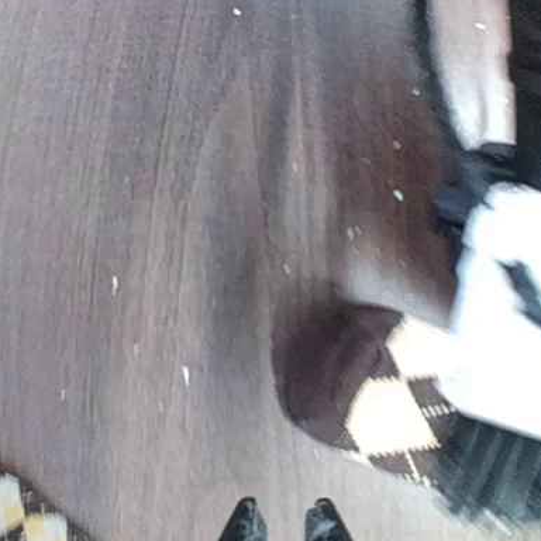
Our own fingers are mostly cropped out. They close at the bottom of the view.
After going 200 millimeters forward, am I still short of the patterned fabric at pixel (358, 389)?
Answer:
No.
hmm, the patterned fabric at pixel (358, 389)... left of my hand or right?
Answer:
Right.
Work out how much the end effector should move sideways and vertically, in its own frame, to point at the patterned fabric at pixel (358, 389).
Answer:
31 millimeters right, 39 millimeters down.
